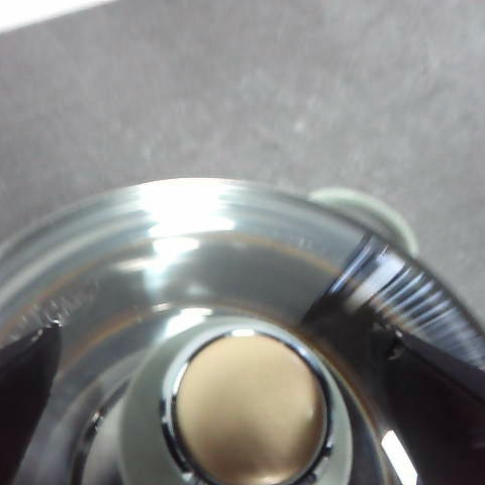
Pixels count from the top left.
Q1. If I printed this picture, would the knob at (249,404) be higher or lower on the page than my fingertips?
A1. lower

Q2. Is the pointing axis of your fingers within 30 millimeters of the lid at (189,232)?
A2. yes

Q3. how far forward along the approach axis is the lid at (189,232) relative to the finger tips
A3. 96 millimeters

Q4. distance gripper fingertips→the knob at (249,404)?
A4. 21 millimeters

